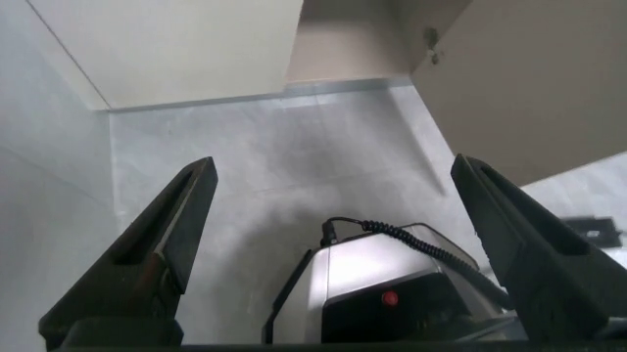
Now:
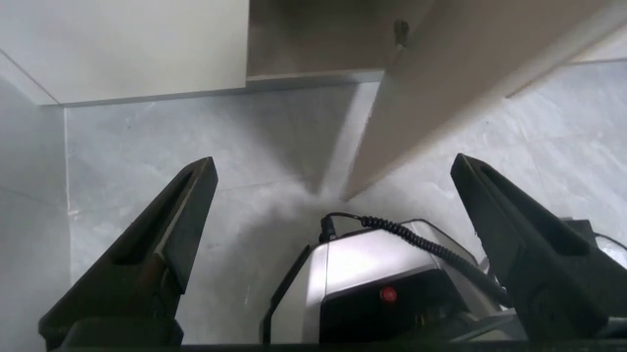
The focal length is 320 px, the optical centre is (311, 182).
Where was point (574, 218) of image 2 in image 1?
[597, 217]
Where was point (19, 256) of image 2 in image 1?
[82, 254]
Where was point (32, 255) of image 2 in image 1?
[92, 253]
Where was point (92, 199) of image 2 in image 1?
[137, 201]
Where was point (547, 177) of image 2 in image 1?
[568, 177]
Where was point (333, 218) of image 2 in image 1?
on the gripper
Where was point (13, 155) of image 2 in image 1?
[75, 158]
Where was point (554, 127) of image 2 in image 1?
hidden
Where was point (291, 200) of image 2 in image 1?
[326, 201]
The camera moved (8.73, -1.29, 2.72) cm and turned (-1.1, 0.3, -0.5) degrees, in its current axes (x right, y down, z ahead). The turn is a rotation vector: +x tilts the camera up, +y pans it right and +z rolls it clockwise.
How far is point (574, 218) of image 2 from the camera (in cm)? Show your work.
Match in image 1: (597, 217)
Lens distortion: too large to triangulate
Depth by eye ~ 101.3 cm
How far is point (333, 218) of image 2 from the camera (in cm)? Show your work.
Match in image 1: it moves with the camera, so can't triangulate
Depth by eye ~ 63.9 cm
